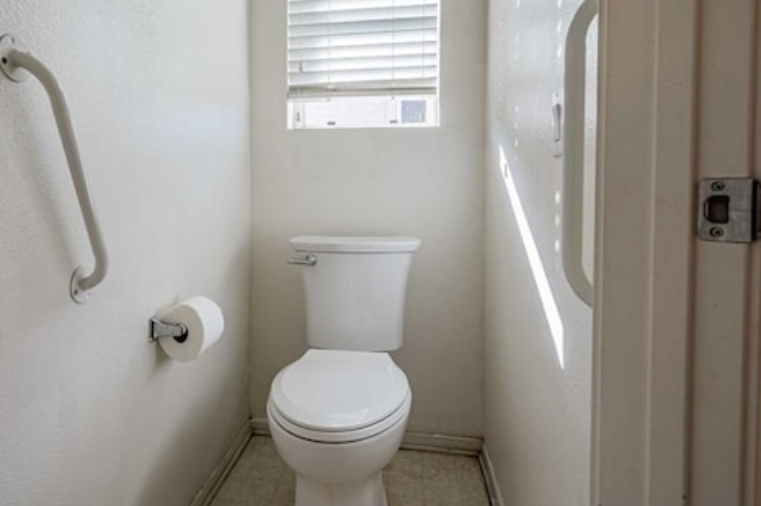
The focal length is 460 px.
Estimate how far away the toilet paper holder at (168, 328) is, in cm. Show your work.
Opposite edges: (148, 328), (188, 331)
True size ~ 9.9 cm
Size in the image = sqrt((188 - 148)**2 + (331 - 328)**2) = 40 px
Distance = focal length * true size / size in the image = 460 * 9.9 / 40 = 113.8 cm
